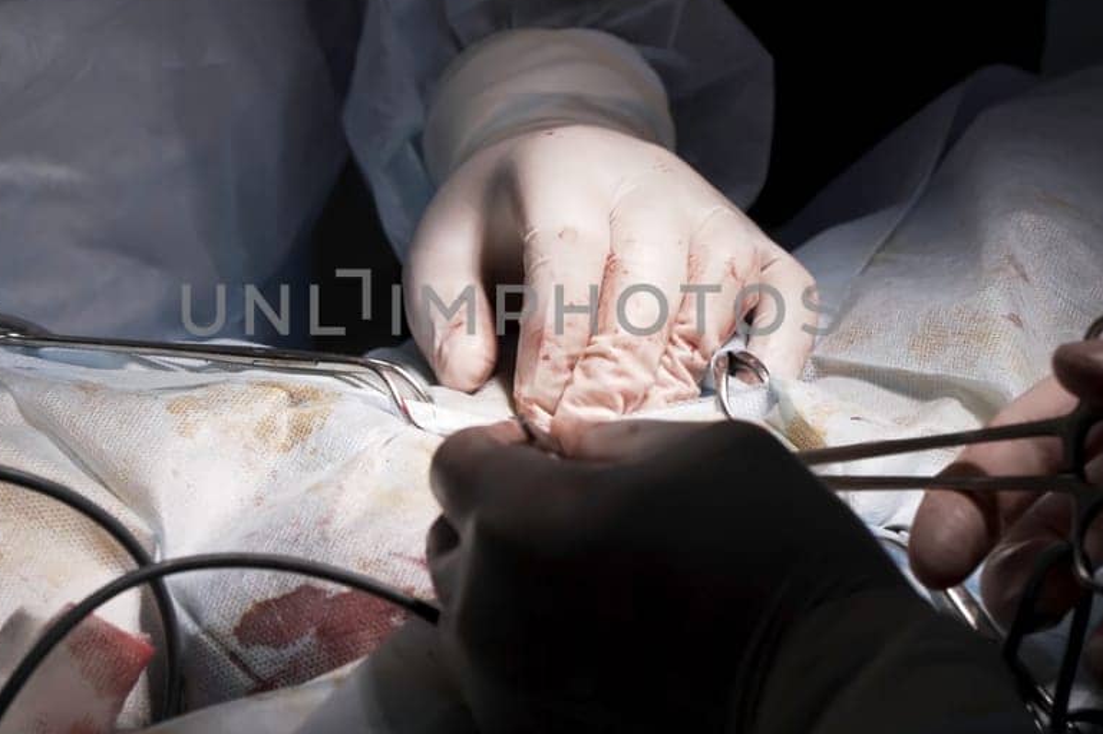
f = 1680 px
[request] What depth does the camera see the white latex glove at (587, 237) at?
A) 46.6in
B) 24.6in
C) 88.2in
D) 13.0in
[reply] B
